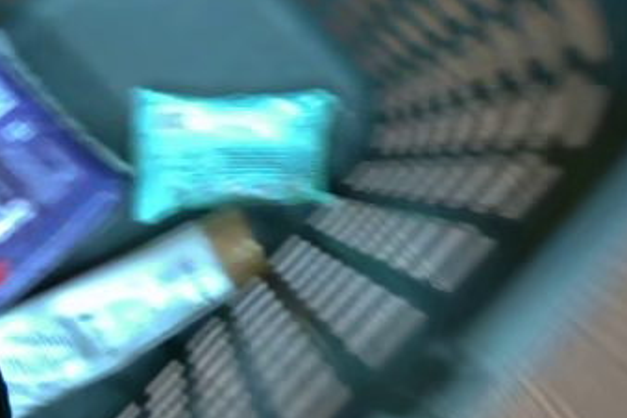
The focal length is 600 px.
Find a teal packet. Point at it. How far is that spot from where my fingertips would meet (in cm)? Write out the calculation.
Where the fingertips would meet: pixel (307, 396), depth ≈ 9.5 cm
Teal packet: pixel (230, 150), depth ≈ 39.0 cm
Ahead = object depth − fingertip depth = 39.0 − 9.5 = 29.5 cm
Right of the fingertips ≈ -5.3 cm
Down from the fingertips ≈ -5.5 cm
Distance = √(ahead² + right² + down²) = √(29.5² + (-5.3)² + (-5.5)²) = 30.5 cm
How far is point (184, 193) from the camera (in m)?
0.39
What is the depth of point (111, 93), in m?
0.41
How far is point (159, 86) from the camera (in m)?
0.41
